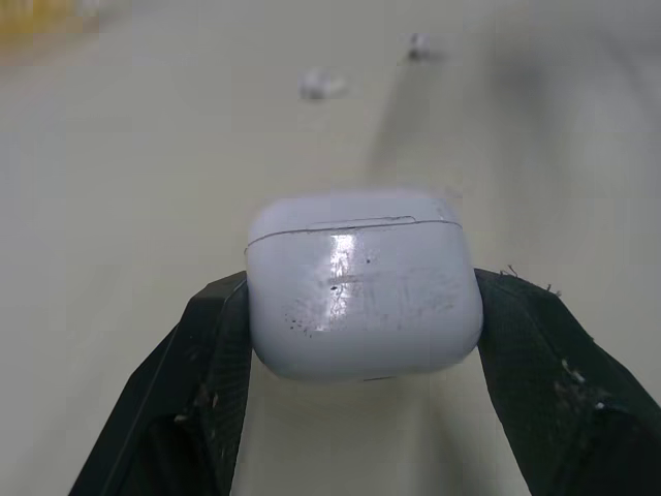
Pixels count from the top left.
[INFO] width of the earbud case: 49 mm
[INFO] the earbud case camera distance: 83 mm
